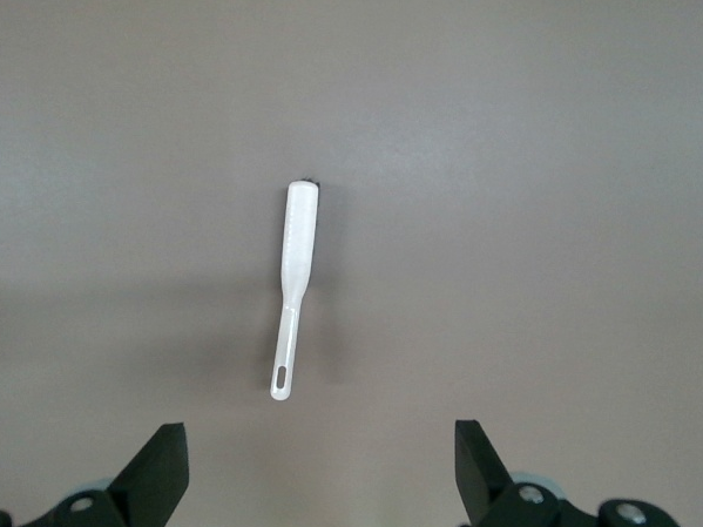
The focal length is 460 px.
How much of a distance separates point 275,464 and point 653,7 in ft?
2.682

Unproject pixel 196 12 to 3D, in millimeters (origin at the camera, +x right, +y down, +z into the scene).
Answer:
(-200, -325, 582)

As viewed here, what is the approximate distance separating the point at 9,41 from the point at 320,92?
0.407 meters

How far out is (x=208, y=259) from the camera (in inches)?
24.66

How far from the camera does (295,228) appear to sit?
0.578 meters

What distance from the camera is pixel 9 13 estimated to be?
579mm

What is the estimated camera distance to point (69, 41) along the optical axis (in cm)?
58.4

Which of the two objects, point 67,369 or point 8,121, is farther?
point 67,369

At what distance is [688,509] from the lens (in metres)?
0.693

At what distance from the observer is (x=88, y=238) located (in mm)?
619

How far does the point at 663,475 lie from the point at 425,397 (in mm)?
390

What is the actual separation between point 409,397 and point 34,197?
58.9cm

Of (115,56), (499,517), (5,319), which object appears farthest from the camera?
(5,319)

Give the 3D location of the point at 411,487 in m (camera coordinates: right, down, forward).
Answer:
(0.090, 0.337, 0.679)

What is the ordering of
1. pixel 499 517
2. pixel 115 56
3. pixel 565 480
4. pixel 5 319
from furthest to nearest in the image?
pixel 565 480
pixel 5 319
pixel 115 56
pixel 499 517

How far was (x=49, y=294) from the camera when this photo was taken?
2.061 feet

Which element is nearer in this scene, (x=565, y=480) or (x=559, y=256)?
(x=559, y=256)

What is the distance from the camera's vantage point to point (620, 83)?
1.984ft

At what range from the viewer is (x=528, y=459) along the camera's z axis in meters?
0.676

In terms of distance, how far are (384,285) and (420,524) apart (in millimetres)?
375

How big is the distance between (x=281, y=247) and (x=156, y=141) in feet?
0.710

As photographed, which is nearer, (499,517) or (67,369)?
(499,517)

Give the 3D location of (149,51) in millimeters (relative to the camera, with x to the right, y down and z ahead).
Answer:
(-263, -277, 588)
